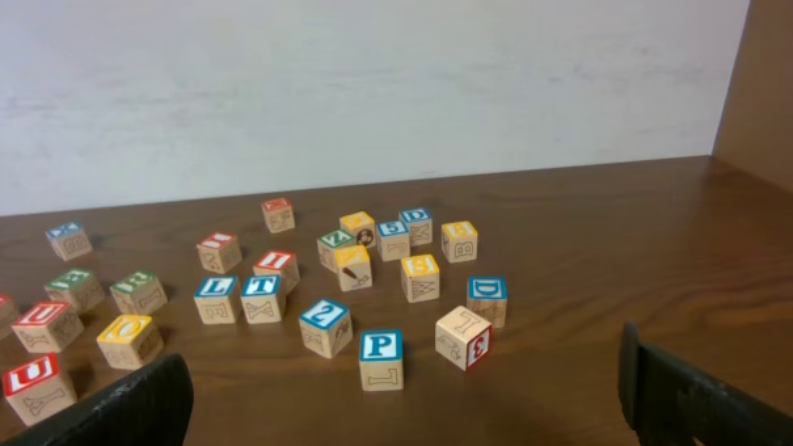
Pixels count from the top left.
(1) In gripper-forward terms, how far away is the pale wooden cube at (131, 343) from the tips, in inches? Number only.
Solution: 7.1
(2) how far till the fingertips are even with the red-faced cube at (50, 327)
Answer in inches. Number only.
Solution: 8.1
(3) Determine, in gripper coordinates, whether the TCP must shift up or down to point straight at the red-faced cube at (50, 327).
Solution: down
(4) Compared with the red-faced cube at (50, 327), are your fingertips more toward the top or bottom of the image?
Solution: bottom
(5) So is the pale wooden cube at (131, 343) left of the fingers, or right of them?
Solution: left
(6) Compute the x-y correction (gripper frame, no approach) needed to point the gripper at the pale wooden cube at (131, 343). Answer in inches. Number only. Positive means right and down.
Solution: [-8.0, 5.3]
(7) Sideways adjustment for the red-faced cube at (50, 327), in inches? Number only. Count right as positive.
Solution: -11.2
